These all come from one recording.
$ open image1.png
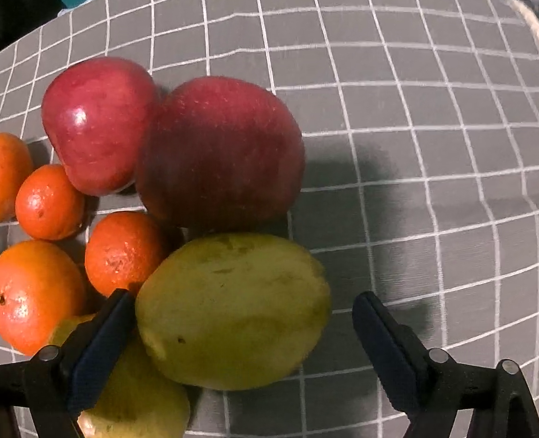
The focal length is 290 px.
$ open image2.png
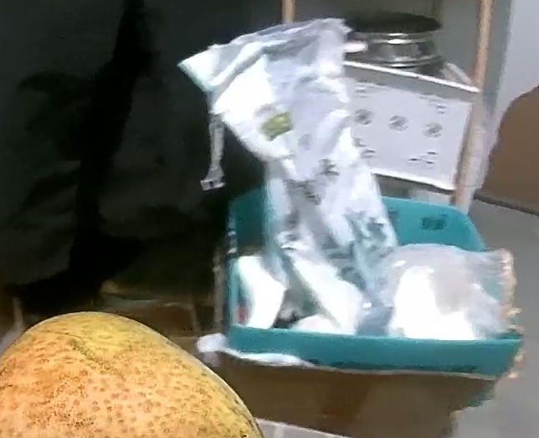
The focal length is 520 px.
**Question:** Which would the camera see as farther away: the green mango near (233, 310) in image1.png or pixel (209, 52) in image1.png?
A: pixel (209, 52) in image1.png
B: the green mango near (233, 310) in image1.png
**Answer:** A

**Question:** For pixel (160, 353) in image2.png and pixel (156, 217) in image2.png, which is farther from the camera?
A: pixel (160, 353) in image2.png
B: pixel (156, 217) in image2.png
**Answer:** B

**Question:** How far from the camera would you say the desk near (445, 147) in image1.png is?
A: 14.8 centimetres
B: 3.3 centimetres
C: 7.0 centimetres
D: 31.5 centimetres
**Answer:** A

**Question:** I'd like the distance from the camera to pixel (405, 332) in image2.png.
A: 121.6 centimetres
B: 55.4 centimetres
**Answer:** B

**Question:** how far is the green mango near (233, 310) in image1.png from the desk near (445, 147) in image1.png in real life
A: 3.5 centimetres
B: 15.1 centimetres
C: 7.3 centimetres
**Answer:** B

